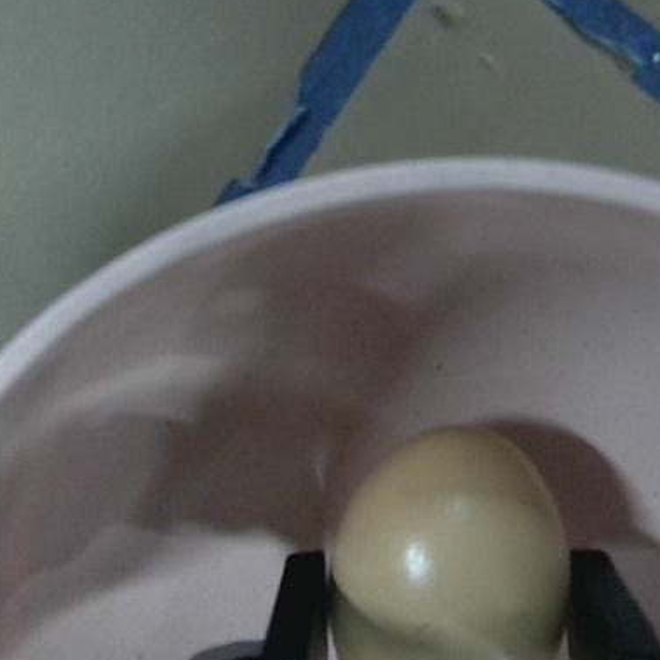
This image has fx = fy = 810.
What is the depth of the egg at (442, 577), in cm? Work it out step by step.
Physical size ~ 4.1 cm
Endpoints: (333, 577), (568, 577)
Apparent size = 568 - 333 = 235 px
Depth = focal length * physical size / apparent size = 810 * 4.1 / 235 = 14.1 cm
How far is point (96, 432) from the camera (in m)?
0.149
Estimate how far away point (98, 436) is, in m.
0.149
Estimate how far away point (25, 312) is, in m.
0.150
